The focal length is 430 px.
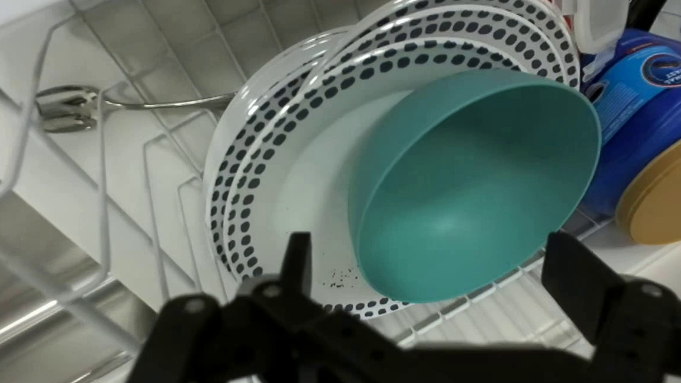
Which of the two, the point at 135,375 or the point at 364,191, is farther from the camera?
the point at 364,191

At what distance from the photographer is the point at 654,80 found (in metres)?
0.364

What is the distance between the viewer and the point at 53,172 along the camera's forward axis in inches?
12.38

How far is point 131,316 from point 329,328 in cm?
46.3

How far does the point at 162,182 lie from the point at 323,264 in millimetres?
146

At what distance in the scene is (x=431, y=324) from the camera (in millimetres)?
500

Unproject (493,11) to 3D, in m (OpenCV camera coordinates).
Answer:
(0.096, -0.112, 0.271)

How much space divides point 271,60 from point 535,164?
205 millimetres

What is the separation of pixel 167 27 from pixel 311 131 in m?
0.123

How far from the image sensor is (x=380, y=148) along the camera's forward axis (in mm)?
245

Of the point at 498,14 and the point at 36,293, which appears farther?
the point at 36,293

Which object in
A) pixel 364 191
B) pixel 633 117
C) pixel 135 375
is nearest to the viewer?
pixel 135 375

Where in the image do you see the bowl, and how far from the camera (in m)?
(477, 180), 0.331 m

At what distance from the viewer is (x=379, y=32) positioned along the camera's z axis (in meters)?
0.260

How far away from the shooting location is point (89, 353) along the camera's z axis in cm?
48.3

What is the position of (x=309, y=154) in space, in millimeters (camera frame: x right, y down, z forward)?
(-20, -24, 282)

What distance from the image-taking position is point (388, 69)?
25.8cm

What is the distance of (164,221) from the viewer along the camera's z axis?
0.373 metres
